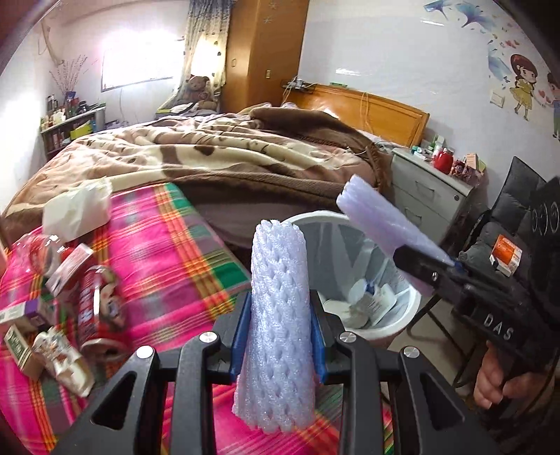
Compared with the point at (197, 210), is the point at (289, 279) farther from the camera? True or false?
Answer:
false
Between the brown blanket at (228, 154) and the point at (199, 263), what's the distance? I need it in mm. Write 'N/A' for anything that's not in the picture.
Answer:
499 mm
Estimate the camera's range to the point at (295, 138). I need it in mm.
Answer:
1019 mm
Is the white trash bin in excess of 140 mm from the lens? True or false? Write 'N/A' for anything that's not in the picture.
Answer:
true
